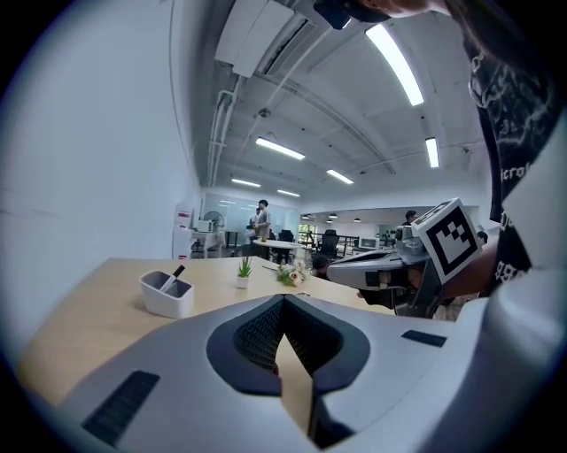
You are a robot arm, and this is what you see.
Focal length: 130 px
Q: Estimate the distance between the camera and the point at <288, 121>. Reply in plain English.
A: From the lens, the point at <288, 121> is about 9.3 feet away.
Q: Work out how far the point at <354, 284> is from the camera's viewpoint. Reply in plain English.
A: From the lens, the point at <354, 284> is about 0.5 feet away.
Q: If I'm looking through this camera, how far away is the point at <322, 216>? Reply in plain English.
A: The point at <322, 216> lies at roughly 18.8 feet from the camera.
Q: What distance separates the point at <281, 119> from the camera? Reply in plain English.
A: From where the picture was taken, the point at <281, 119> is about 9.1 feet away.
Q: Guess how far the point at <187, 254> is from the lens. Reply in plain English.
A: The point at <187, 254> lies at roughly 6.9 feet from the camera.
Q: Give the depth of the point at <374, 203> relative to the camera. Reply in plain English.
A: The camera is separated from the point at <374, 203> by 14.6 feet.
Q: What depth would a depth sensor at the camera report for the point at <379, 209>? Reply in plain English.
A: The camera is separated from the point at <379, 209> by 14.3 feet.
